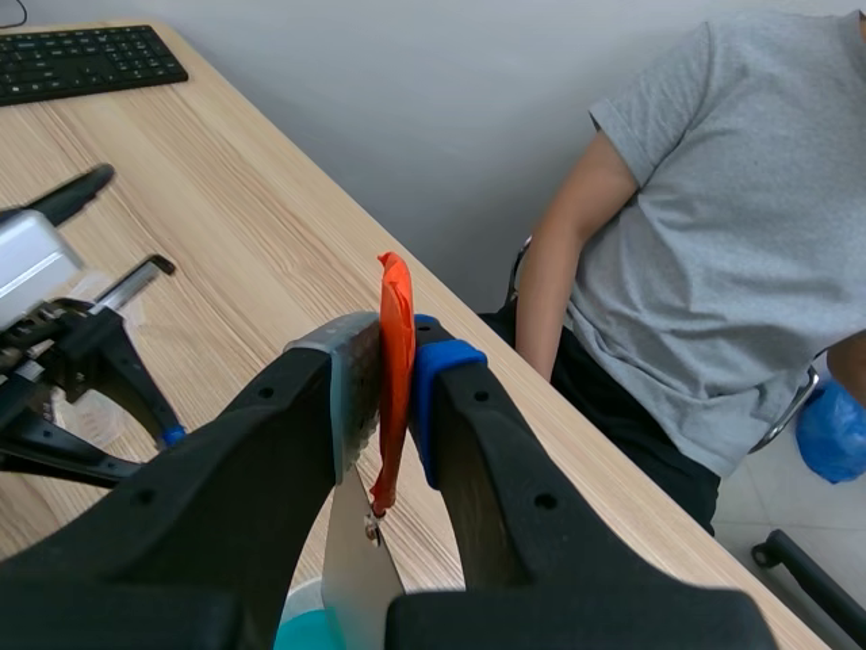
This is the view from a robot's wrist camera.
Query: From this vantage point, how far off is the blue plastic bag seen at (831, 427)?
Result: 1.534 metres.
